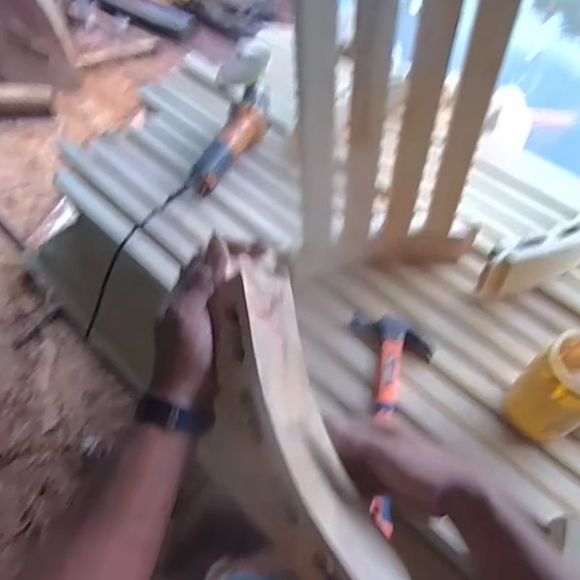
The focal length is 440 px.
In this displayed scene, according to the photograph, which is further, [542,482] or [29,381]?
[29,381]

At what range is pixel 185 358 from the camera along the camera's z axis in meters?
0.360

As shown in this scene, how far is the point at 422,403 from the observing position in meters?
0.595

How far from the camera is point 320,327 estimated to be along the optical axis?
2.147 ft

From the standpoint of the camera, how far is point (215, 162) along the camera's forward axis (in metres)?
0.896

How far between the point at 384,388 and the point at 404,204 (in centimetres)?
28.7

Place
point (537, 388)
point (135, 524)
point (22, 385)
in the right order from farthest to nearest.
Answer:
point (22, 385), point (537, 388), point (135, 524)

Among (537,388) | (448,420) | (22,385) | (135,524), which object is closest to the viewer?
(135,524)

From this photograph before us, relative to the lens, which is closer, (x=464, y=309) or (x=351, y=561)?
(x=351, y=561)

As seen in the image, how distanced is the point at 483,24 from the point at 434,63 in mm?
58

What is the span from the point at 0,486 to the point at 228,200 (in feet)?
4.393

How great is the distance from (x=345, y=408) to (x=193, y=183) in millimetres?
528

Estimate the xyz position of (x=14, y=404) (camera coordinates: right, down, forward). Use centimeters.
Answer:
(-99.4, 42.5, 163.8)

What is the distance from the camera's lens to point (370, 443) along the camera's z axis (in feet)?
1.150

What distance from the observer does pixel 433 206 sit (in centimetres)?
69.5

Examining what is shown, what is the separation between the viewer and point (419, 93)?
55.3 cm

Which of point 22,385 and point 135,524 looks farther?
point 22,385

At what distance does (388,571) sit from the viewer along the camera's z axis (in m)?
0.323

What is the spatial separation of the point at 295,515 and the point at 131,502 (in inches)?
5.24

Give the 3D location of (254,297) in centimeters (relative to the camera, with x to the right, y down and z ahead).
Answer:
(-2.8, 0.9, 36.8)

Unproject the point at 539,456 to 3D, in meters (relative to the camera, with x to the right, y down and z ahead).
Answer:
(0.343, 0.227, 0.561)

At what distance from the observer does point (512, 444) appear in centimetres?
57.3

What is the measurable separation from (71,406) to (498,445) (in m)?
1.512
